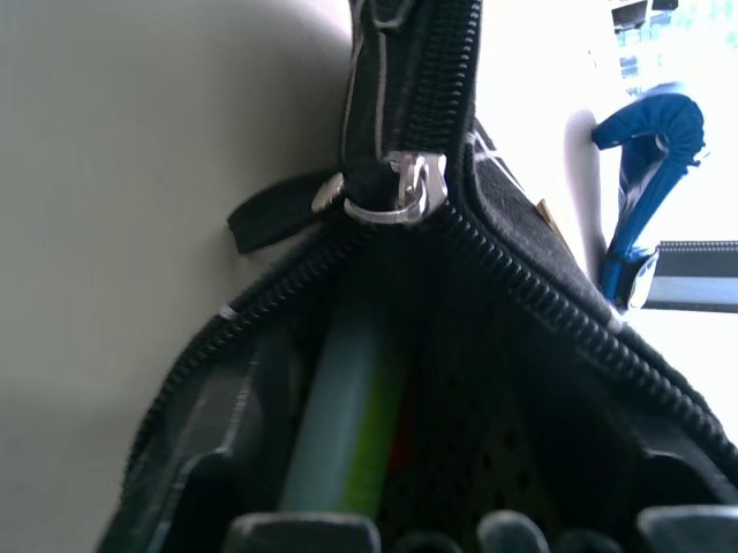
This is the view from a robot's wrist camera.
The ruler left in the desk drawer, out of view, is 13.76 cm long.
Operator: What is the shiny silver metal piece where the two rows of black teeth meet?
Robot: A zipper slider
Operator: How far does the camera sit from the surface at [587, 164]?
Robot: Approximately 39.6 centimetres.
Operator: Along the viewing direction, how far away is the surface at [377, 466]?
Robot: Approximately 8.2 centimetres.
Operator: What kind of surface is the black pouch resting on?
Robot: It is on a plain, pale surface.
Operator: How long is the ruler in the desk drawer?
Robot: 13.76 cm
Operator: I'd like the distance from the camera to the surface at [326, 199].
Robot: Approximately 7.8 centimetres.
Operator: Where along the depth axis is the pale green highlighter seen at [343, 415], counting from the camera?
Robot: Approximately 7.8 centimetres.
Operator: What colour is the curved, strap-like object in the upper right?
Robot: Blue
